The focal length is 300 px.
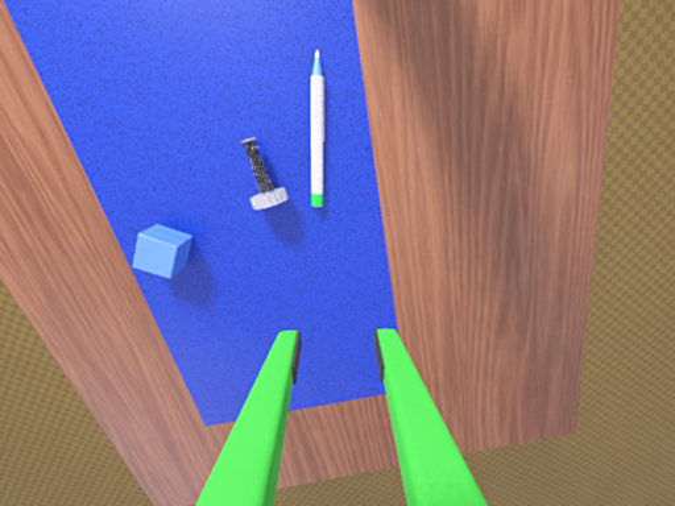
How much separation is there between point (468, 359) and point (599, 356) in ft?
4.413

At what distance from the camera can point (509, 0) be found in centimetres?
28.4

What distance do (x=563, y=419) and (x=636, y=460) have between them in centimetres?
182.6

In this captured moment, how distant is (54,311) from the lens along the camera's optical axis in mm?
376

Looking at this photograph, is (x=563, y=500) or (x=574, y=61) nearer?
(x=574, y=61)

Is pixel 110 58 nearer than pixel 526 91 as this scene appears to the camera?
Yes

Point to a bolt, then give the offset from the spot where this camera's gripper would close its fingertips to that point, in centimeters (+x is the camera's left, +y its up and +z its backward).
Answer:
[261,178], offset (7.7, 10.7, -19.4)

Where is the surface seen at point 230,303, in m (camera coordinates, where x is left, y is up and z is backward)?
(0.137, -0.065, -0.383)

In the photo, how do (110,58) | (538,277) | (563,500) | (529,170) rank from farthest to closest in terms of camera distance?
(563,500) → (538,277) → (529,170) → (110,58)

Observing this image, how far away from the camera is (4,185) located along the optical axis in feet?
1.055

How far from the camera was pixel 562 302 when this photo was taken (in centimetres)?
40.5

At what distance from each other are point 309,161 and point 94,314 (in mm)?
333

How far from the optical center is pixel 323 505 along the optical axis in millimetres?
1593

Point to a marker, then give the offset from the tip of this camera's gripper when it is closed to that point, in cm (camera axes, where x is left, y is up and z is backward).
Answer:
(317, 133), offset (2.1, 15.3, -19.3)

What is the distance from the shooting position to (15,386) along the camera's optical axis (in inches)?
48.78

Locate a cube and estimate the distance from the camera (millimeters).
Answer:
(161,251), 313 millimeters

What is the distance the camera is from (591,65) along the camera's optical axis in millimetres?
306

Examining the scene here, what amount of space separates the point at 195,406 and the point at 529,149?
1.806ft

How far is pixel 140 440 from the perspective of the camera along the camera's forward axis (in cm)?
45.9

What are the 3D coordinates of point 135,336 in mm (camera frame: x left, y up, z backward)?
(265, -110, -394)
